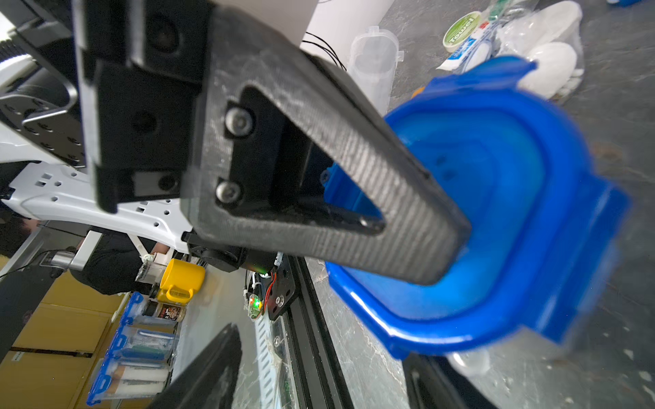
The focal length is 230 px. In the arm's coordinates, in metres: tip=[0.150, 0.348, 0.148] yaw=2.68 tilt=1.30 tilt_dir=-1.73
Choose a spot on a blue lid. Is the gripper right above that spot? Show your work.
Blue lid: pixel (501, 148)
Where the gripper would land: (461, 369)
Offset right in the image ≈ 0.082 m
Offset up in the image ≈ 0.028 m
Image right, in the arm's axes = (cos(yaw), sin(yaw)) = (cos(2.68), sin(2.68)) = (-0.895, 0.445)
Image up, in the arm's axes = (-sin(yaw), cos(yaw)) = (-0.445, -0.895)
Move = offset right × image right + offset up × image up = 0.082 × (-0.895, 0.445) + 0.028 × (-0.445, -0.895) = (-0.086, 0.011) m
New position = tip + move = (0.150, 0.348) + (-0.086, 0.011) = (0.064, 0.359) m
Length of the move = √((-0.086)² + 0.011²) = 0.087 m
Lined up (within 0.02 m)? 0.087 ≥ 0.02, so no
